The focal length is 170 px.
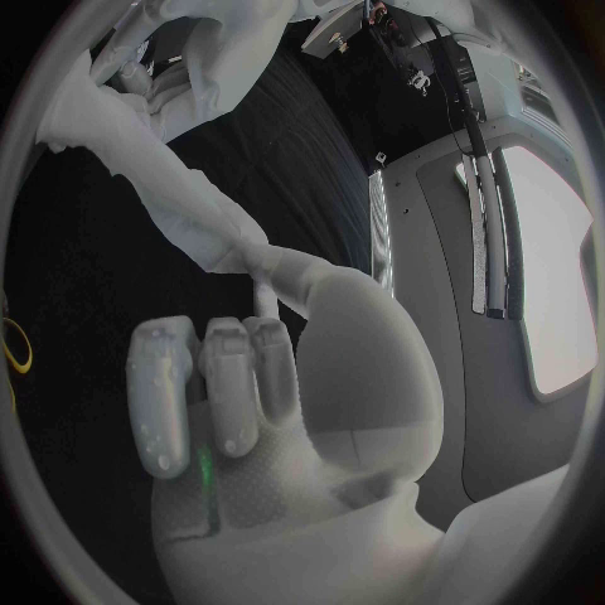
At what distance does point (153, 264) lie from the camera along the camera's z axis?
14.65 inches

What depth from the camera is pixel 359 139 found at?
79.99 inches

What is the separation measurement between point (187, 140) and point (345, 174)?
1669mm

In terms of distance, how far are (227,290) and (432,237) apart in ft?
5.932

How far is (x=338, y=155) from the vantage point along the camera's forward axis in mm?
1593

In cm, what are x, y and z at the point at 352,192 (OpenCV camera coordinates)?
(61.3, -98.5, 169.5)

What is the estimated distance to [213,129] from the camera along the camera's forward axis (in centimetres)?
55.7

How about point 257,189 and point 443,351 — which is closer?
point 257,189

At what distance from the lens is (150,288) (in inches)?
14.30

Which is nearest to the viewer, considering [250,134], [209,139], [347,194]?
[209,139]

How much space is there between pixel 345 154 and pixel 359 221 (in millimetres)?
794

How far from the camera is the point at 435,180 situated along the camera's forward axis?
143.9cm

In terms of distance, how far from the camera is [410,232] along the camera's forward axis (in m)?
1.541

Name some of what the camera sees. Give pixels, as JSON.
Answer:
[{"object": "strip", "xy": [189, 221]}]

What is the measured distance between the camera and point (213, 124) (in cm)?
55.5

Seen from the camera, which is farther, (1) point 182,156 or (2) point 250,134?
(2) point 250,134

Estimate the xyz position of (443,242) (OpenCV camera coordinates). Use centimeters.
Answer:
(136.6, -44.7, 121.1)

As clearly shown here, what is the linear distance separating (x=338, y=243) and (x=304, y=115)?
102.5 cm
